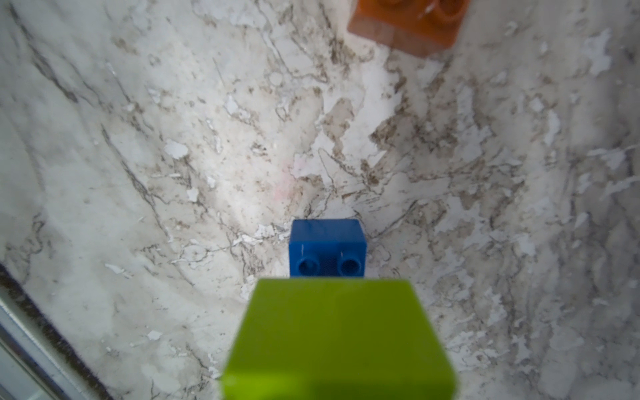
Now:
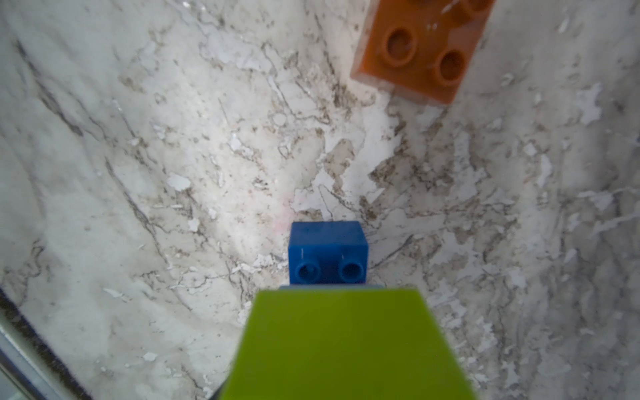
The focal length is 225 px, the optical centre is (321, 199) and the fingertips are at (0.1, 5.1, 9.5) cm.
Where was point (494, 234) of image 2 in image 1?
[500, 198]
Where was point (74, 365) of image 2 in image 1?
[80, 345]
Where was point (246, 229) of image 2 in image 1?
[245, 198]
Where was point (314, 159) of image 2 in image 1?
[313, 121]
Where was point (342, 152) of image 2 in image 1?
[341, 112]
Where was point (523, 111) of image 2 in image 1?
[528, 62]
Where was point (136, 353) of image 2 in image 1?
[140, 332]
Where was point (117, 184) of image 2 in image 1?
[115, 153]
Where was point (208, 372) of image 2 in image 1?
[213, 351]
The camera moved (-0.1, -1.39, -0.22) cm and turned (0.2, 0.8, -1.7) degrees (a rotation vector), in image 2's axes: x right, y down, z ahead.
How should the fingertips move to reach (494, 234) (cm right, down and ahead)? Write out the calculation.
Same point in image 1: (500, 198)
Lens distortion: small
Corrected for the turn = (500, 198) rotated by (-0.2, -0.8, 1.7) degrees = (495, 204)
Shift in y = 204 - 234 = -30 px
Pixels from centre = 204 - 199 = 5 px
Depth = (focal length · move down - pixels from centre · move ahead) / shift = (225 · (-1.39) - 5 · (-0.22)) / (-30) = (-312.75 - (-1.1)) / (-30) = -311.65 / (-30) = 10.4 cm
Right of the camera = (x - centre x) · depth / focal length = (494 - 321) · 10.4 / 225 = 8.0 cm
Down from the camera = (y - centre y) · depth / focal length = (234 - 199) · 10.4 / 225 = 1.6 cm
Offset = (right, down, depth) - fingertips = (8.0, 1.6, 10.4) - (0.1, 5.1, 9.5) = (7.9, -3.5, 0.9) cm
Would the fingertips close on that exact spot? no
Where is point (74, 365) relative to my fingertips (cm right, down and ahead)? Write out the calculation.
Same point in image 1: (80, 345)
Lens distortion: small
Corrected for the turn = (80, 345) rotated by (-0.2, -0.8, 1.7) degrees = (68, 341)
Shift in y = 341 - 365 = -24 px
Pixels from centre = 341 - 199 = 142 px
Depth = (focal length · move down - pixels from centre · move ahead) / shift = (225 · (-1.39) - 142 · (-0.22)) / (-24) = (-312.75 - (-31.24)) / (-24) = -281.51 / (-24) = 11.7 cm
Right of the camera ≈ -12.9 cm
Down from the camera ≈ 8.1 cm
Offset = (right, down, depth) - fingertips = (-12.9, 8.1, 11.7) - (0.1, 5.1, 9.5) = (-13.0, 3.0, 2.2) cm
Would the fingertips close on that exact spot? no
